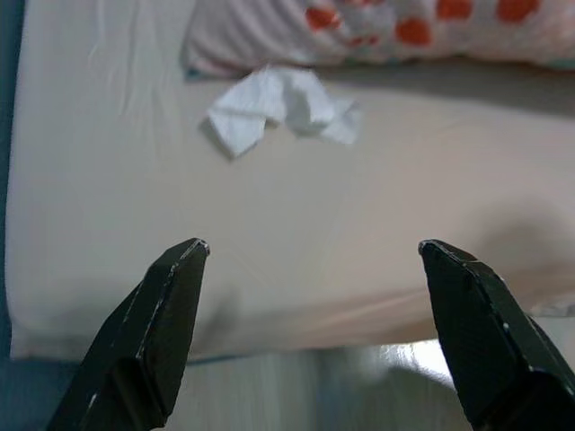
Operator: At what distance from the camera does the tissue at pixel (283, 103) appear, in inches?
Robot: 13.3 inches.
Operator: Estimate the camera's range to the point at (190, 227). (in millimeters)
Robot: 326 millimeters.
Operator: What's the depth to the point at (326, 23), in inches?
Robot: 11.8 inches.
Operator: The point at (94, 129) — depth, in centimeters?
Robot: 37.6 centimeters.
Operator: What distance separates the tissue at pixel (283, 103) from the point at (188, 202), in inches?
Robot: 5.0 inches.
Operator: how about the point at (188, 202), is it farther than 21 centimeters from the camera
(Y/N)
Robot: Y.
